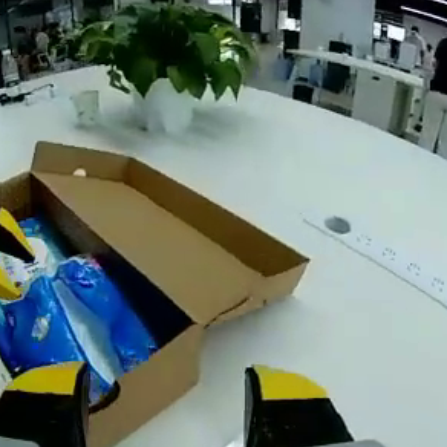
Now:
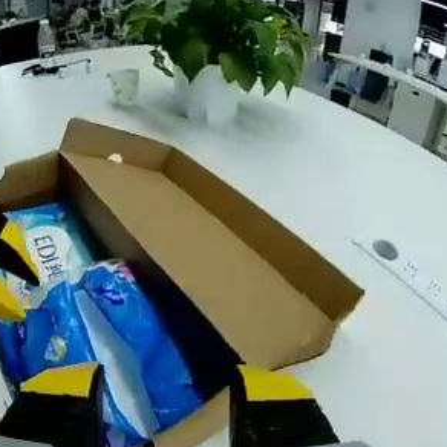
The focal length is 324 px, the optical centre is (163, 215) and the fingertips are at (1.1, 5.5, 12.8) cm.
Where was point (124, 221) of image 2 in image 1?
[91, 225]
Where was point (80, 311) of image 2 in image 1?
[57, 296]
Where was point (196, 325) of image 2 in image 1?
[155, 298]
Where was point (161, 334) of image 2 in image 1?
[125, 307]
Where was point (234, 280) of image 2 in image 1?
[187, 261]
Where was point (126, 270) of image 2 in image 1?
[93, 261]
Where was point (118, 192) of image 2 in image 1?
[84, 201]
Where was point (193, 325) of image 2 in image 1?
[152, 298]
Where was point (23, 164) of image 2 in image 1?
out of view
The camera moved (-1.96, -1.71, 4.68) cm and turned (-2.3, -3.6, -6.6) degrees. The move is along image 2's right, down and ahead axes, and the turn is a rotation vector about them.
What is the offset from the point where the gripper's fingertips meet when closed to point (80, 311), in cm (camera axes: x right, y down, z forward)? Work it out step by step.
Same point in image 1: (57, 296)
Lens distortion: small
Without the rotation = (57, 296) rotated by (2.3, 3.6, 6.6) degrees = (72, 270)
Shift in y = 270 − 311 = -41 px
Pixels from centre = 270 − 215 = 55 px
Depth = (focal length × move down − pixels from centre × move ahead) / shift = (324 × (-1.71) − 55 × 4.68) / (-41) = (-554.04 − 257.4) / (-41) = -811.44 / (-41) = 19.8 cm
Right of the camera ≈ -5.3 cm
Down from the camera ≈ 6.2 cm
Offset = (right, down, depth) − fingertips = (-5.3, 6.2, 19.8) − (1.1, 5.5, 12.8) = (-6.4, 0.7, 7.0) cm
Between the fingers? no
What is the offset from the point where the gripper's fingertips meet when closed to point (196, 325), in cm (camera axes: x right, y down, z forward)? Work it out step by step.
Same point in image 1: (155, 298)
Lens distortion: too large to triangulate
Estimated depth ≈ 18.0 cm
Right of the camera ≈ 1.9 cm
Down from the camera ≈ 6.4 cm
Offset = (right, down, depth) − fingertips = (1.9, 6.4, 18.0) − (1.1, 5.5, 12.8) = (0.8, 0.9, 5.2) cm
Between the fingers? no
